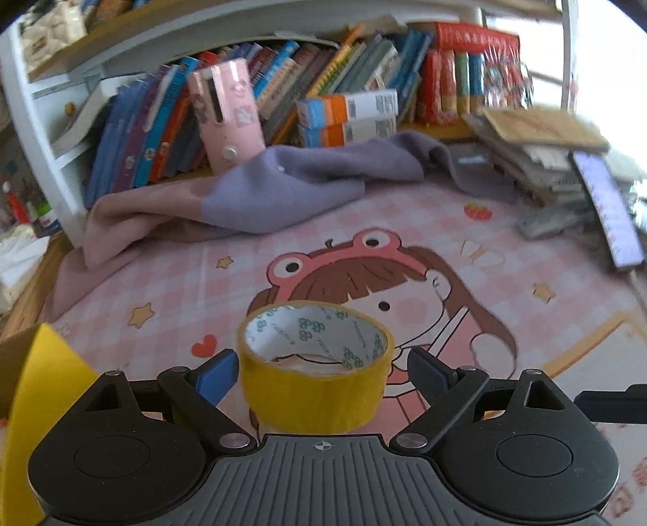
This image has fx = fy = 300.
range to the pink case near (227, 113) - 0.324 metres.
more distant: the pink cartoon mat near (162, 283) or the spot at (345, 64) - The spot at (345, 64).
the spot at (519, 356) distance from viewpoint - 0.192 metres.
the spot at (150, 222) depth (from camera) - 0.325 metres.
viewer distance to the spot at (224, 321) - 0.258 metres.
the spot at (343, 364) depth from viewpoint - 0.203 metres.
true distance the pink cartoon mat near (162, 283) to the spot at (135, 157) - 0.260 metres.
